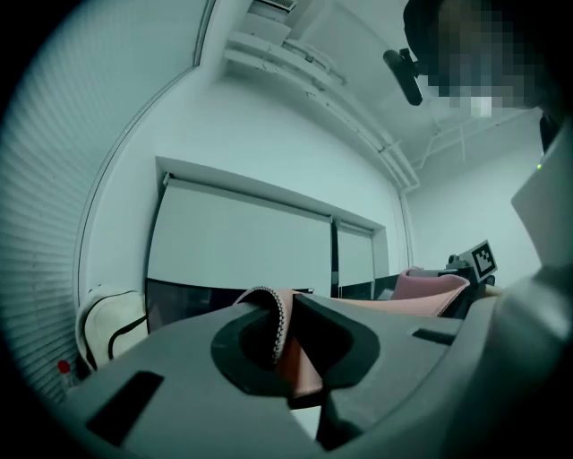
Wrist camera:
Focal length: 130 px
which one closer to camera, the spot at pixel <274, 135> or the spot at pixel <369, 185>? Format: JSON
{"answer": "spot at pixel <274, 135>"}

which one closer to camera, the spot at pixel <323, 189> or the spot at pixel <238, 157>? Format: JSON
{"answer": "spot at pixel <238, 157>"}

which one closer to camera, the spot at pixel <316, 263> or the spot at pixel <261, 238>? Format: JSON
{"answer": "spot at pixel <261, 238>"}

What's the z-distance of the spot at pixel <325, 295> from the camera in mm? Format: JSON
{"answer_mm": 1023}

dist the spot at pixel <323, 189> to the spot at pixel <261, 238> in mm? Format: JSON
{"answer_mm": 622}

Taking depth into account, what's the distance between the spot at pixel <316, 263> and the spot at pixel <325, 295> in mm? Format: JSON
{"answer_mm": 287}

